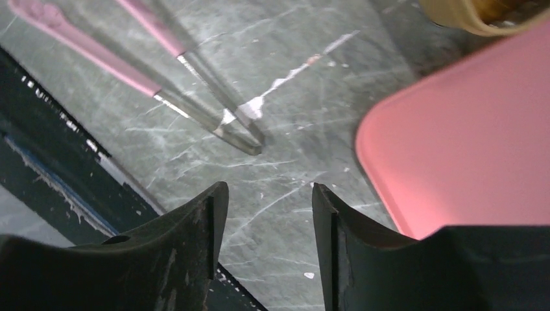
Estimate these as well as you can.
Should the gripper head left in the camera's view if it wants to get sideways closer to the tweezers near (43, 15)?
(A) no (B) yes
(B)
If air were blown at the pink tray near (453, 142) from the photo's middle outward, which way would the pink tray near (453, 142) be pushed, left or right?
(A) left (B) right
(B)
To slide the tweezers near (43, 15) toward the centre of the photo, which side of it should I push, left or right?
(A) right (B) left
(B)
